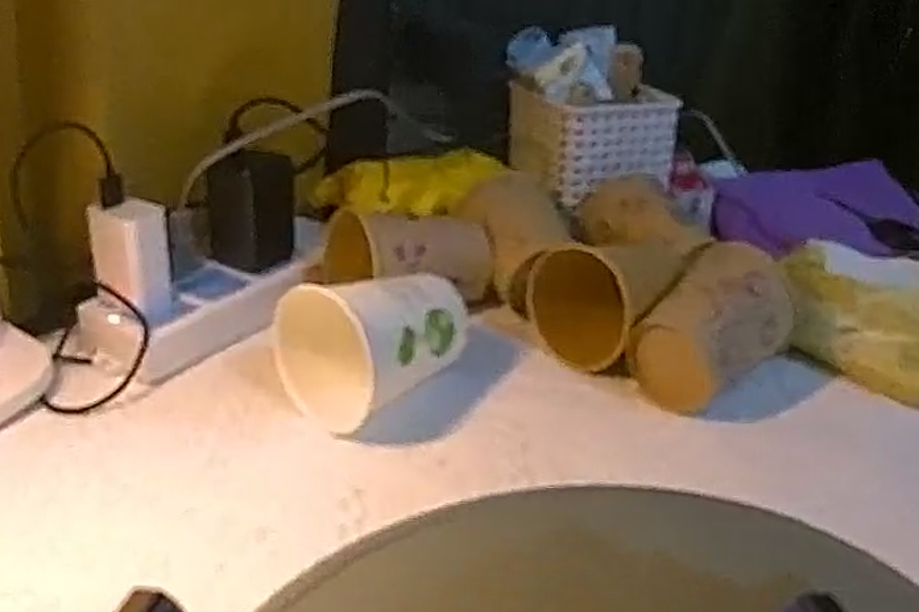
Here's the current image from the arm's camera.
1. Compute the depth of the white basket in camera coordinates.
0.53 meters
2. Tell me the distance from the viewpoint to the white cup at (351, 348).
0.37 meters
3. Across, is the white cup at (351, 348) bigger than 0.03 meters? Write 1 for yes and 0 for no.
1
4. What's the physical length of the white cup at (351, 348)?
0.10 meters
